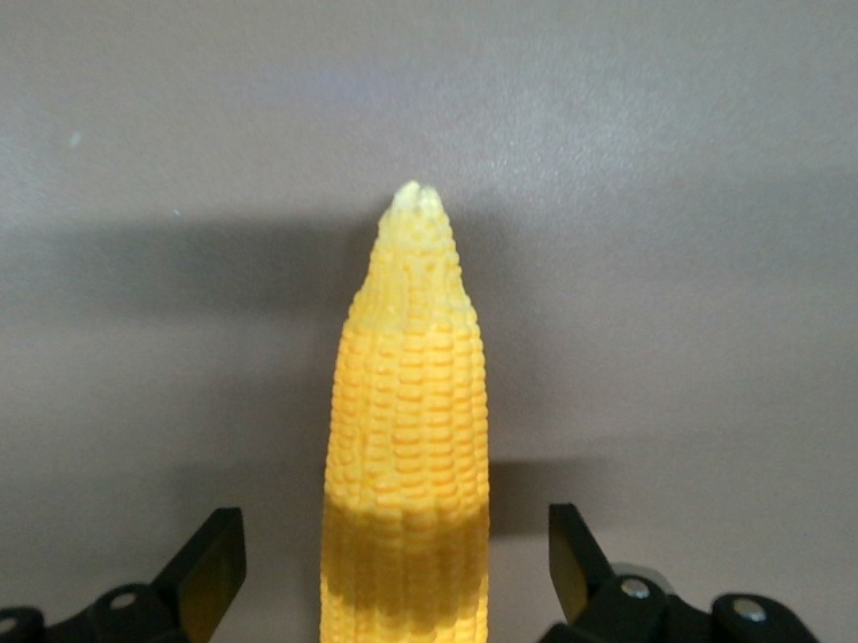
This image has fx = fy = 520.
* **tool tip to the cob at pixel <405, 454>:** 43 mm
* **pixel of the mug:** not visible
